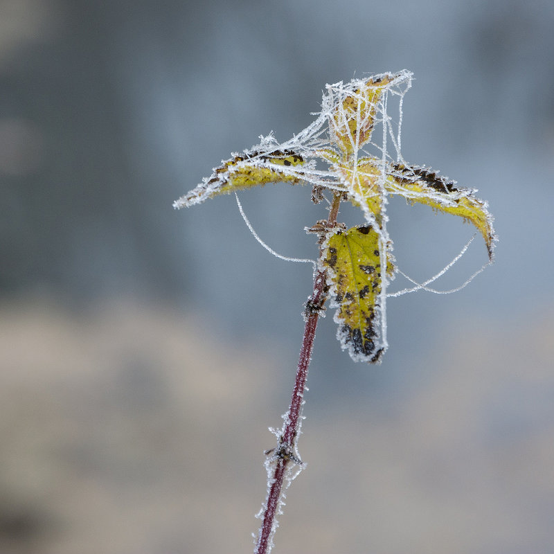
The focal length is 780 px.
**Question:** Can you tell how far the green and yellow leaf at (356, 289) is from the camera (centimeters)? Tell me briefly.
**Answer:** 20.7 centimeters, roughly.

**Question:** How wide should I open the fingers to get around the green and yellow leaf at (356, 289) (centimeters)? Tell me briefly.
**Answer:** The green and yellow leaf at (356, 289): about 1.8 centimeters.

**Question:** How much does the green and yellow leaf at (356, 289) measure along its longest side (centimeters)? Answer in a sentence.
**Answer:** I'd put the green and yellow leaf at (356, 289) at 3.5 centimeters.

